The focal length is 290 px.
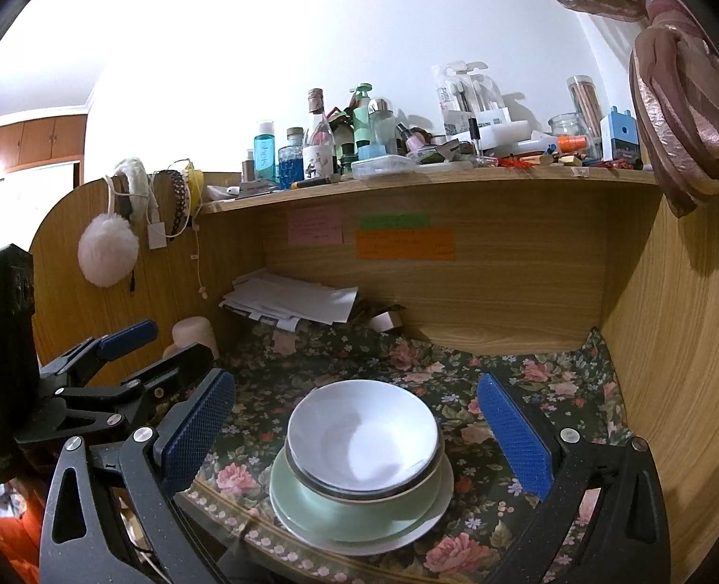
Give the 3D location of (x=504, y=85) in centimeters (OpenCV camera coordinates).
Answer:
(28.2, -39.8, 40.4)

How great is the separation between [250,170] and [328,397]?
417 millimetres

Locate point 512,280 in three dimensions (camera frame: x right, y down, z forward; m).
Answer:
(0.293, -0.022, 0.502)

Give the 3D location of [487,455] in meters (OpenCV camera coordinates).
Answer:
(0.159, 0.202, 0.294)

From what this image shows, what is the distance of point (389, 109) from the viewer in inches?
16.14

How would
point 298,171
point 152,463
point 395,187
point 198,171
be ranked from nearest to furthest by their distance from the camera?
point 152,463, point 395,187, point 298,171, point 198,171

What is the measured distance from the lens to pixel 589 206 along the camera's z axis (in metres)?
0.393

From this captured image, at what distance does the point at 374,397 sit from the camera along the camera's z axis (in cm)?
32.1

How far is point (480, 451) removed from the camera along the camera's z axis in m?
0.305

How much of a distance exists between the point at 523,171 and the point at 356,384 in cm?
30.8

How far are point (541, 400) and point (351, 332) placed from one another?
0.363m

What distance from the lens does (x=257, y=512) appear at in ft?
0.802

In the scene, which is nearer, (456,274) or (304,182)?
(304,182)

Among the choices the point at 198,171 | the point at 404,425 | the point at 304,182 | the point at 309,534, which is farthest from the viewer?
the point at 198,171

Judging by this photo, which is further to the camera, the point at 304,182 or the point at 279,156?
the point at 279,156

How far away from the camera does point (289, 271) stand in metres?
0.709

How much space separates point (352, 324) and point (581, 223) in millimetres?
481

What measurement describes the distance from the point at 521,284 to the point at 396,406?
1.170ft

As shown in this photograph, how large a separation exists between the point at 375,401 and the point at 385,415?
0.021m

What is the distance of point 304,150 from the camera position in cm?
40.6

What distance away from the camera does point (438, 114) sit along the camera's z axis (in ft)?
1.567

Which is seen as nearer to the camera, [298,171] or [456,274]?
[298,171]

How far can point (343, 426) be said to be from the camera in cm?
30.9
